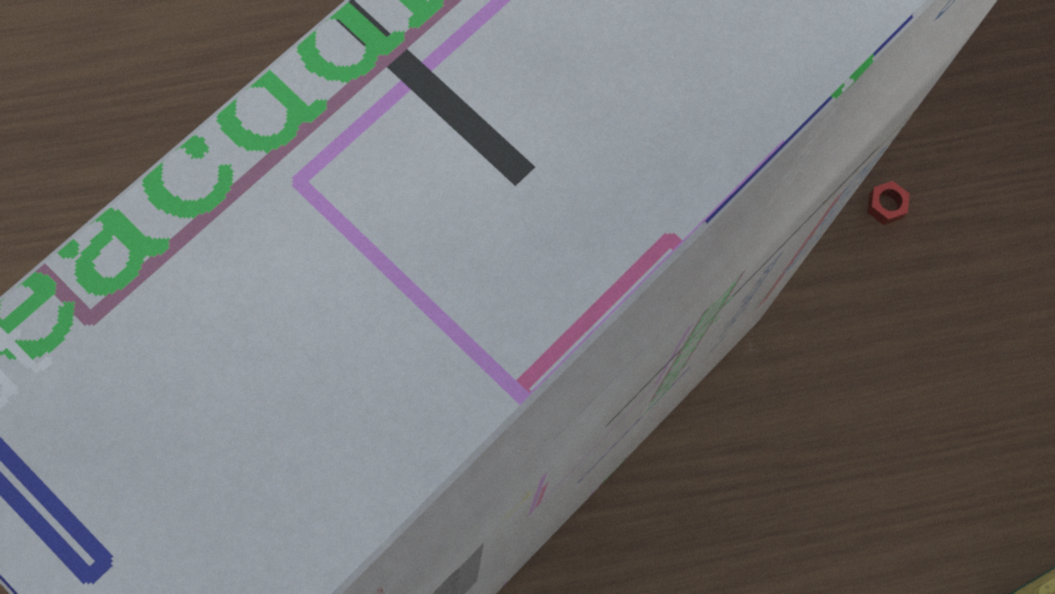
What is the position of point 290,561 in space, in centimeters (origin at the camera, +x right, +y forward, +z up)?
(-2.8, 17.0, -3.2)

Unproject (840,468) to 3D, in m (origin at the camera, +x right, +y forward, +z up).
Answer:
(0.107, 0.486, -0.058)

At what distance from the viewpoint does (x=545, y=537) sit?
454 mm

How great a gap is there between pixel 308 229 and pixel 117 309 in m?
0.026

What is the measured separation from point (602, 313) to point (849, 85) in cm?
4.7

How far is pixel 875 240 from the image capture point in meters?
0.512

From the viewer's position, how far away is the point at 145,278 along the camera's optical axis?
0.588 ft

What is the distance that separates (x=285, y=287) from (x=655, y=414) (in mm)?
252

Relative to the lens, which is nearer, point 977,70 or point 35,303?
point 35,303

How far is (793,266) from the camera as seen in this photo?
0.418 meters

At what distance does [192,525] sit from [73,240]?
1.56 inches

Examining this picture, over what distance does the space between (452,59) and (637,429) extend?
0.232m

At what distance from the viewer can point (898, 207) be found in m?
0.513

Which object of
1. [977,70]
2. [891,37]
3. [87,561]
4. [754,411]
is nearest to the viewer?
[87,561]

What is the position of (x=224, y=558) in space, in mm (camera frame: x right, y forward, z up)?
(-36, 170, -31)

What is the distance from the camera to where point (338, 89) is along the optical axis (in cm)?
18.8

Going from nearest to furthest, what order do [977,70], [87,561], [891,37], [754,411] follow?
1. [87,561]
2. [891,37]
3. [754,411]
4. [977,70]

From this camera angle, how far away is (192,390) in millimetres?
175

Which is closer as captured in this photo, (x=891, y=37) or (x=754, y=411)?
(x=891, y=37)

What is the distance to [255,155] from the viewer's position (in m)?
0.185

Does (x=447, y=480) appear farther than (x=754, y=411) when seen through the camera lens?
No

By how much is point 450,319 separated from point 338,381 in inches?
0.62

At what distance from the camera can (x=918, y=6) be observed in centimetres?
19.7
